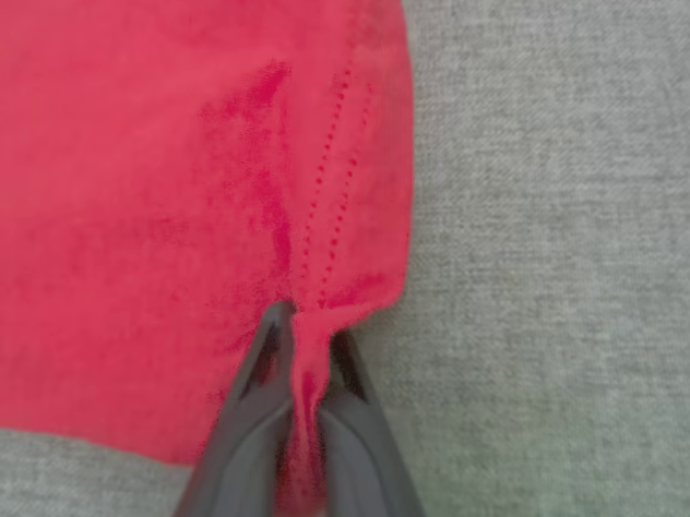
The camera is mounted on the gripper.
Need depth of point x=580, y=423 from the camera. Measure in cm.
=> 8.4
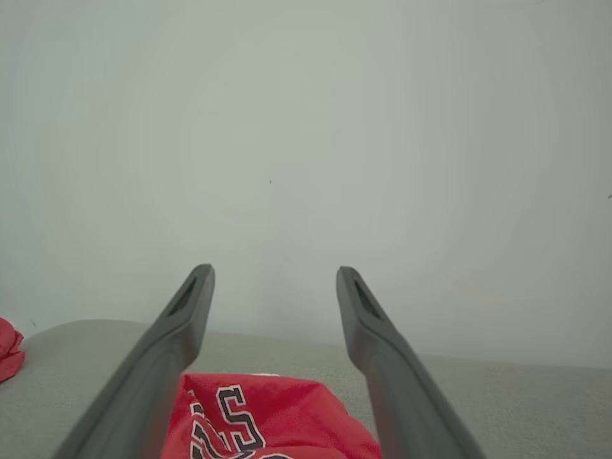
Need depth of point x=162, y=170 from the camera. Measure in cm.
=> 66.1
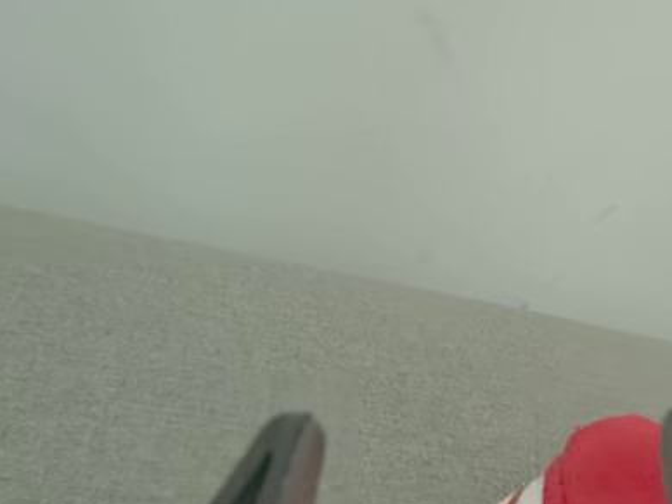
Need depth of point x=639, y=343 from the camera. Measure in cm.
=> 40.4
